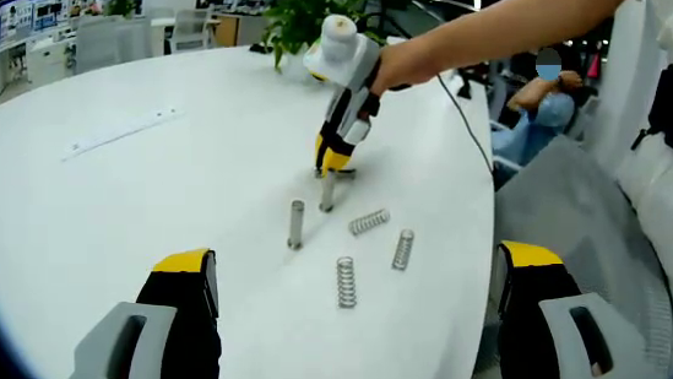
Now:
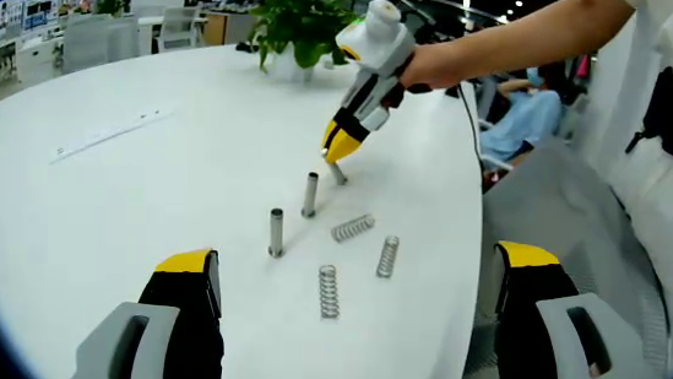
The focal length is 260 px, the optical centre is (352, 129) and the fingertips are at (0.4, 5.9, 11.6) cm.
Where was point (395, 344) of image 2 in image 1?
[409, 334]
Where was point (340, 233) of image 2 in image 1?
[356, 227]
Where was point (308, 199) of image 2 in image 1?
[326, 194]
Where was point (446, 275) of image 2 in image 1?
[458, 269]
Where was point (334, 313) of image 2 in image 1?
[352, 303]
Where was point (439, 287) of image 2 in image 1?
[452, 280]
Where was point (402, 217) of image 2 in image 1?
[416, 212]
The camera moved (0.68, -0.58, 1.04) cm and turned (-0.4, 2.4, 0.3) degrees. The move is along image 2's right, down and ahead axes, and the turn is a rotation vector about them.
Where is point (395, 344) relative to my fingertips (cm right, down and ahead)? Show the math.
Same point in image 1: (409, 334)
Lens distortion: too large to triangulate
Depth by eye ≈ 16.5 cm
Right of the camera ≈ 3.7 cm
Down from the camera ≈ 18.5 cm
Offset = (right, down, depth) − fingertips = (3.7, 18.5, 16.5) − (0.4, 5.9, 11.6) = (3.3, 12.6, 4.9) cm
Would closing now pinch that exact spot? no
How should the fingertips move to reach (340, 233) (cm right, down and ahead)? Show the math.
Same point in image 1: (356, 227)
Lens distortion: small
Corrected for the turn = (356, 227) rotated by (0.4, -2.4, -0.3) degrees = (346, 225)
Shift in y = 225 − 233 = -8 px, too small to triangulate
Depth by eye ≈ 27.3 cm
Right of the camera ≈ -1.3 cm
Down from the camera ≈ 11.6 cm
Offset = (right, down, depth) − fingertips = (-1.3, 11.6, 27.3) − (0.4, 5.9, 11.6) = (-1.7, 5.7, 15.7) cm
Would closing now pinch that exact spot? no
